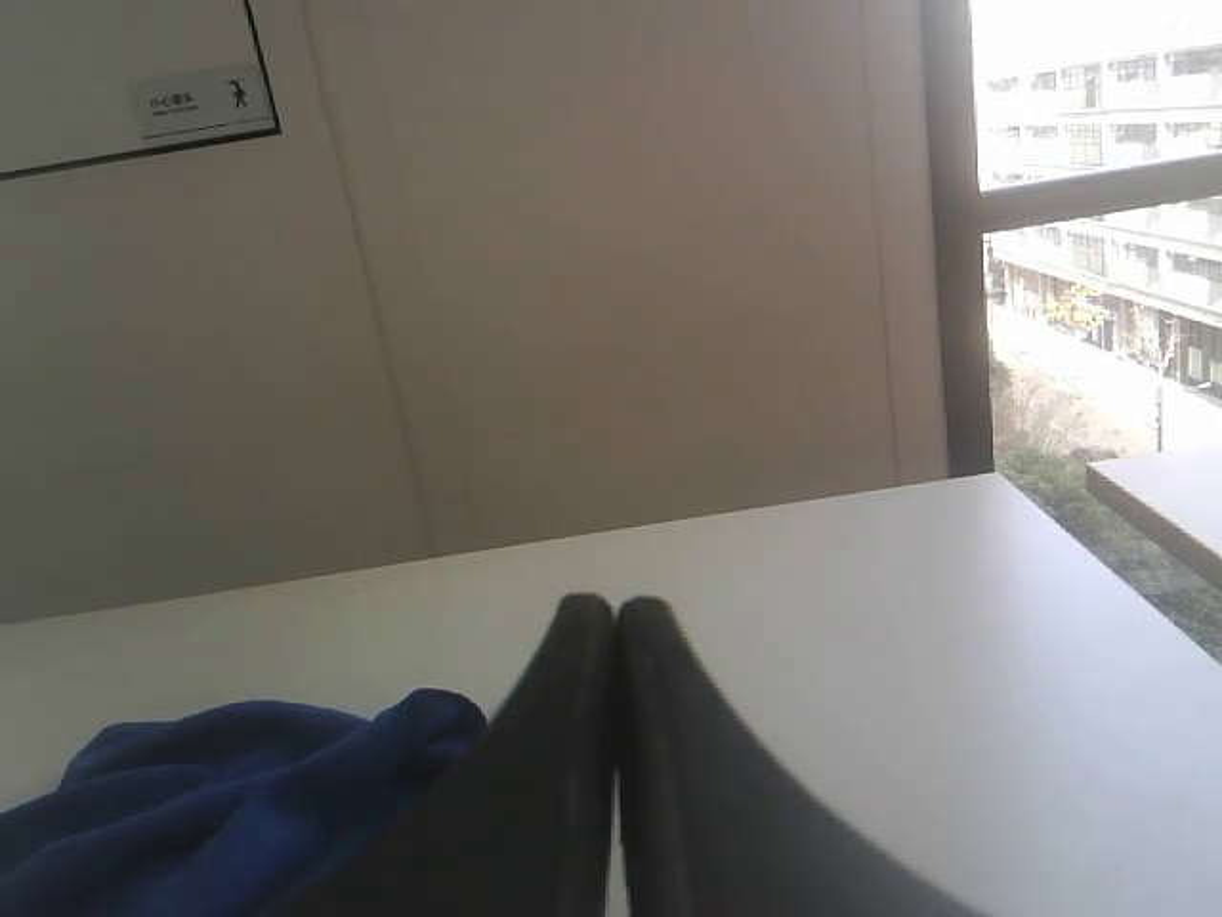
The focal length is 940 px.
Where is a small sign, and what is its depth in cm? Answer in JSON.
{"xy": [205, 104], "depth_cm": 92.2}
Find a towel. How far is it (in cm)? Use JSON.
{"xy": [172, 826], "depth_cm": 43.1}
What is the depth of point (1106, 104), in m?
1.033
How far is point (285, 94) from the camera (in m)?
0.921
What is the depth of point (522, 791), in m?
0.074
